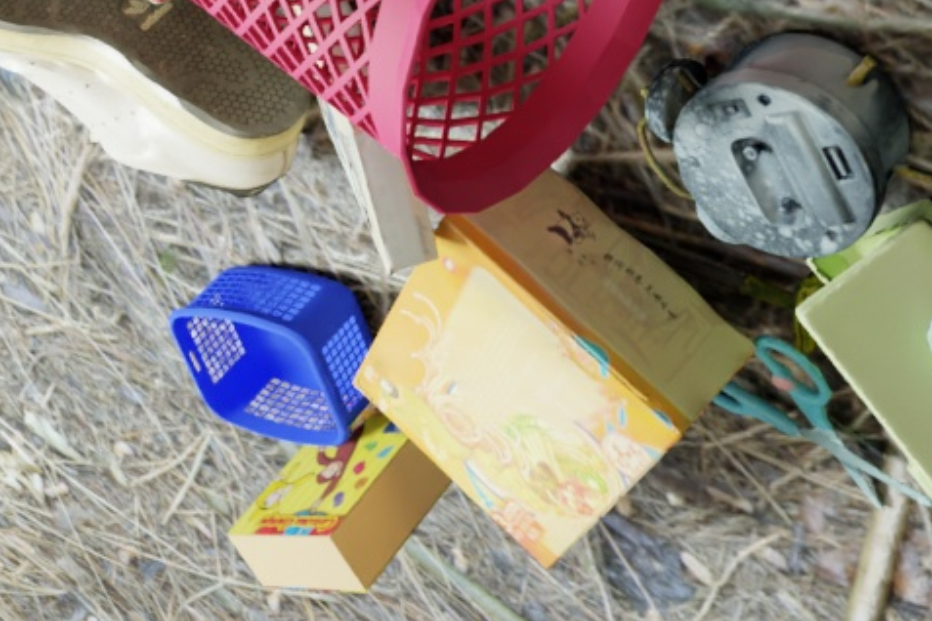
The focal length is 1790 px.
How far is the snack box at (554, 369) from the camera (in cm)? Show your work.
Edges: (442, 222), (679, 440)
True size across the line of sight ≈ 15.9 cm
Size in pixels = √((679 − 442)² + (440 − 222)²) = 322 px
Distance from the camera = focal length × true size / size in pixels = 1790 × 15.9 / 322 = 88.4 cm
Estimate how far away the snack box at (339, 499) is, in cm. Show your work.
Edges: (400, 430), (263, 585)
True size across the line of sight ≈ 11.8 cm
Size in pixels = √((400 − 263)² + (585 − 430)²) = 207 px
Distance from the camera = focal length × true size / size in pixels = 1790 × 11.8 / 207 = 102.0 cm
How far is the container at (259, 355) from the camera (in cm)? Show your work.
Edges: (171, 332), (372, 332)
True size across the line of sight ≈ 11.8 cm
Size in pixels = 372 − 171 = 201 px
Distance from the camera = focal length × true size / size in pixels = 1790 × 11.8 / 201 = 105.1 cm
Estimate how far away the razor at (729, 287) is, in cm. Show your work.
Edges: (635, 233), (822, 358)
True size across the line of sight ≈ 10.5 cm
Size in pixels = √((822 − 635)² + (358 − 233)²) = 225 px
Distance from the camera = focal length × true size / size in pixels = 1790 × 10.5 / 225 = 83.5 cm
